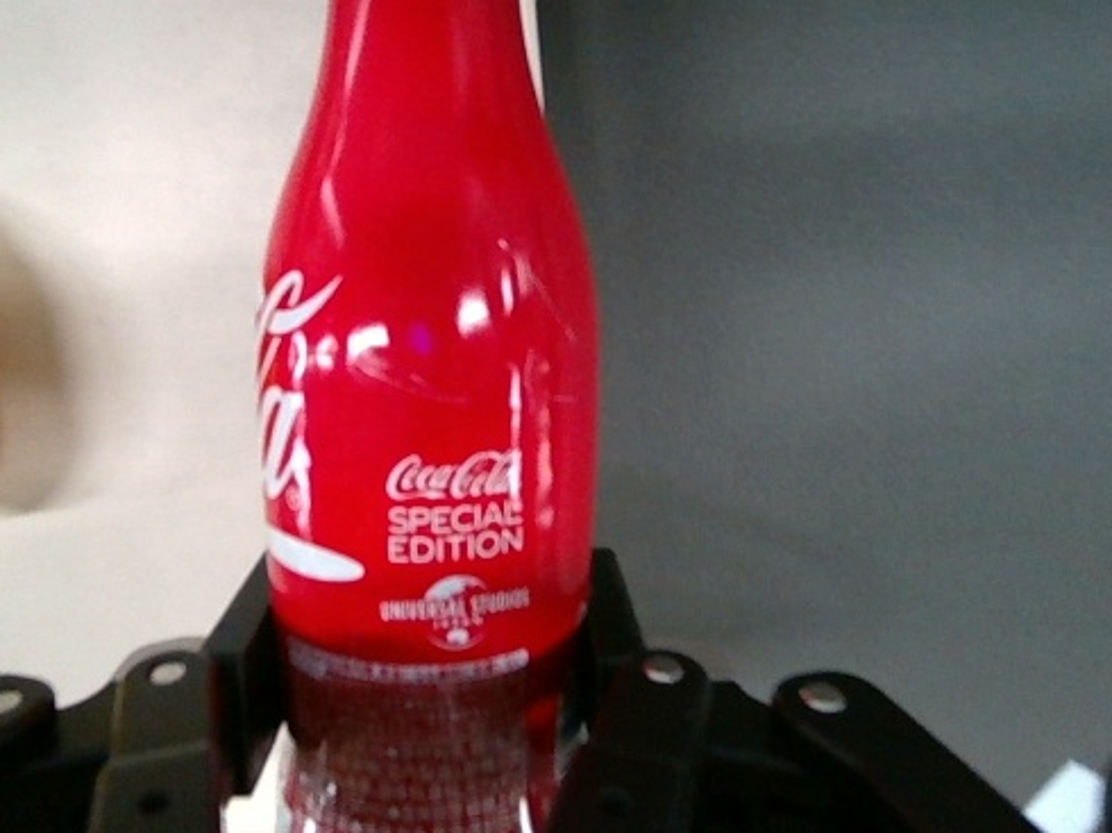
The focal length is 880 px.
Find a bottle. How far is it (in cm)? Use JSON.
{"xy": [430, 318], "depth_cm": 10.6}
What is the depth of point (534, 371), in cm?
11.0
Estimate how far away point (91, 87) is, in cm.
21.1
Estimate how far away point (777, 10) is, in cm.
20.6
